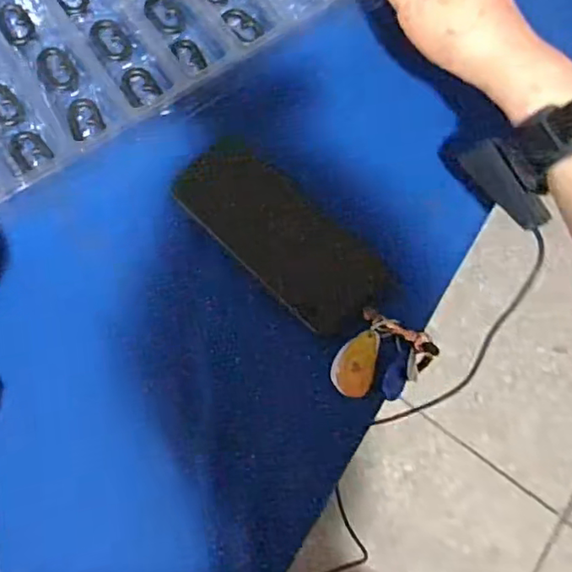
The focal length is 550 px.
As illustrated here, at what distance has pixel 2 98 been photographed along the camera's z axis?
39.8cm

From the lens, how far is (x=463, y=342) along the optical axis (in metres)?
1.258

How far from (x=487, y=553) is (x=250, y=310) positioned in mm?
955

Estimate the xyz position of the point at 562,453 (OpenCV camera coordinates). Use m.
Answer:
(0.475, 0.286, 1.156)

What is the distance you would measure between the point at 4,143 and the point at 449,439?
1.044 metres

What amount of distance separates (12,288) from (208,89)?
0.724ft

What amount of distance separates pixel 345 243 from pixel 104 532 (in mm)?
271

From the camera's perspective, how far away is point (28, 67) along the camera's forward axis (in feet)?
1.332

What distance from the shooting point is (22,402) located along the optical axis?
0.380m

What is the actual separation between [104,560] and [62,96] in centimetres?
33.8

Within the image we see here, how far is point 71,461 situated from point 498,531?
0.999m

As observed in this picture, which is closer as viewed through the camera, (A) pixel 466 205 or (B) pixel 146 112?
(B) pixel 146 112

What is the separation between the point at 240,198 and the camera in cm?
43.3

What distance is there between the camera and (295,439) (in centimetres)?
41.6

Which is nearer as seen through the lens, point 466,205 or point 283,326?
point 283,326

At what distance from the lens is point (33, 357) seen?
1.269 ft

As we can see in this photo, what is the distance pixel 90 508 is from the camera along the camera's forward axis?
1.241 feet

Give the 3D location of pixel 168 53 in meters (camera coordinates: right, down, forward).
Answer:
(-0.099, -0.195, 0.429)

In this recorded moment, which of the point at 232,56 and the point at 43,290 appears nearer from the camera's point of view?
the point at 43,290

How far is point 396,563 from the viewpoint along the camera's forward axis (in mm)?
1170

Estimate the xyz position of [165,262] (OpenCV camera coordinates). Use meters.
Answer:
(-0.095, -0.020, 0.414)
